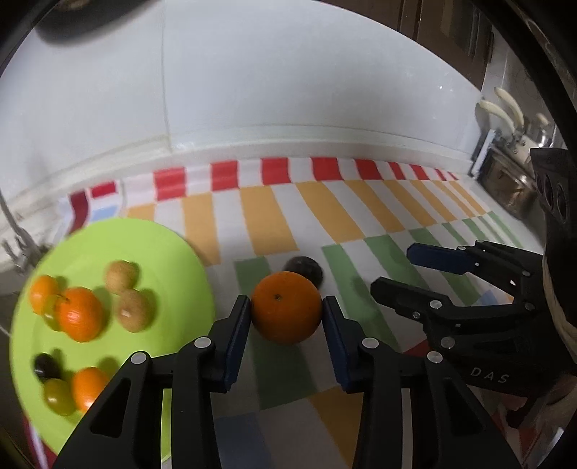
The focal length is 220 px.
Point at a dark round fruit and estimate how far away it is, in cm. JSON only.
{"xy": [303, 266], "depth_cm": 15.3}
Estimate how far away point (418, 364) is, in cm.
6.4
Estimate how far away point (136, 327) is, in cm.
10.6
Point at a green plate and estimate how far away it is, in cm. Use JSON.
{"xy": [173, 280], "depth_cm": 14.4}
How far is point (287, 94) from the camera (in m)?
0.232
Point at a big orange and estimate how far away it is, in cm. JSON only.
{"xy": [287, 310], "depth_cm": 10.4}
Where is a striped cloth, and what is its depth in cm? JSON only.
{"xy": [247, 215], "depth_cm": 22.1}
